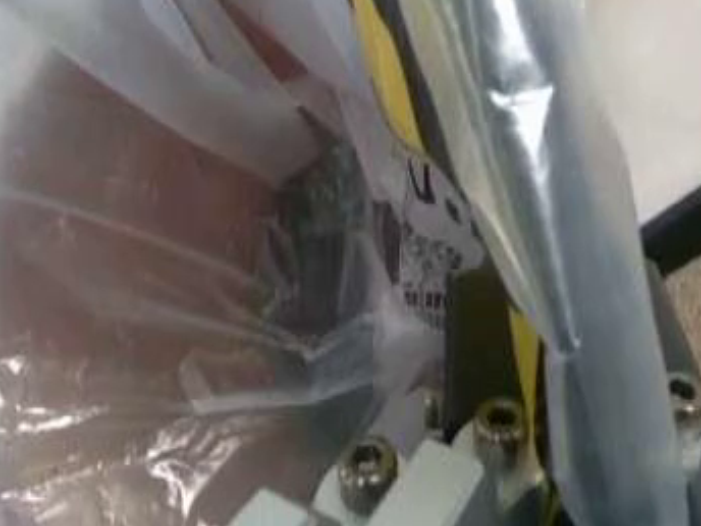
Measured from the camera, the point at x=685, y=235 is 0.497m away.
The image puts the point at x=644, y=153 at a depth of 0.462m.
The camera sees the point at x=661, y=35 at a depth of 0.404m.
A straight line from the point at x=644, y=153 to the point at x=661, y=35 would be 0.079m long.
